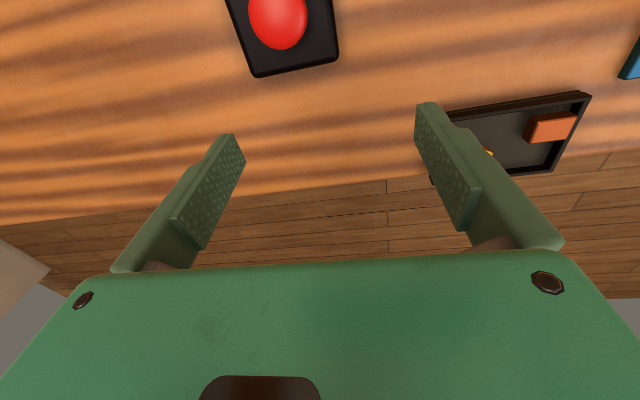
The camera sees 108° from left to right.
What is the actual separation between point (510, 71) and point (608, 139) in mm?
175

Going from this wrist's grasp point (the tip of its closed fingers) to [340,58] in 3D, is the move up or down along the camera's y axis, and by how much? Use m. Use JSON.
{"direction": "up", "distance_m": 0.118}

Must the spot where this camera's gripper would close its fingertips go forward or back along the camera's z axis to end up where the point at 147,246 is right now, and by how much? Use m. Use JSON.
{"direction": "back", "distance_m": 0.059}

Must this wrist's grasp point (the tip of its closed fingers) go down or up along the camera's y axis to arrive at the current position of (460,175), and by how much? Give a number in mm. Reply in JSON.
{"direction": "down", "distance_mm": 29}

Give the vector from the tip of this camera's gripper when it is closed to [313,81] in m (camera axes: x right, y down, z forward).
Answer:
(-0.009, -0.101, 0.136)

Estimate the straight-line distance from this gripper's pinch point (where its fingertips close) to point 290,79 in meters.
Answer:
0.175

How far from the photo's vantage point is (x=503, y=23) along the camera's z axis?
0.757 ft

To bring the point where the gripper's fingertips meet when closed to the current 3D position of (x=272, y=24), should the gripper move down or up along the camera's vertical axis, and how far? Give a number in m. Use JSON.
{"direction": "up", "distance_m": 0.120}

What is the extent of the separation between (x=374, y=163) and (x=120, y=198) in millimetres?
456

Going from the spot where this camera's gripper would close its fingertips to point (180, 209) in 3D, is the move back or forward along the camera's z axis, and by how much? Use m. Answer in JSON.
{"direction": "back", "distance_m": 0.046}

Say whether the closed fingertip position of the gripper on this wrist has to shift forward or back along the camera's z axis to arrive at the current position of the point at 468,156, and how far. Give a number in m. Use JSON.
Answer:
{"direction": "back", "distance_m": 0.056}

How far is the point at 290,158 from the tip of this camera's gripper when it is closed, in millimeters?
216

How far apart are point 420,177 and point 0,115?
4.389ft

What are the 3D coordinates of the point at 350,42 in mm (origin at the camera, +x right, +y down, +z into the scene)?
(32, -166, 250)

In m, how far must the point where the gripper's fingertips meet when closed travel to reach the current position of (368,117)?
0.184

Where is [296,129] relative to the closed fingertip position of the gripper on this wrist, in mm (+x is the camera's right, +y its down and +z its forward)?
(-33, -57, 178)

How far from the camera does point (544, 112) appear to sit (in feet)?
0.904

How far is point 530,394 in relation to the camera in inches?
1.20

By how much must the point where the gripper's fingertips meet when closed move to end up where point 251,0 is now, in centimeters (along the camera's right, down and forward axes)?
(-6.0, -13.4, 6.3)

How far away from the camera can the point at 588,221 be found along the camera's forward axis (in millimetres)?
1369
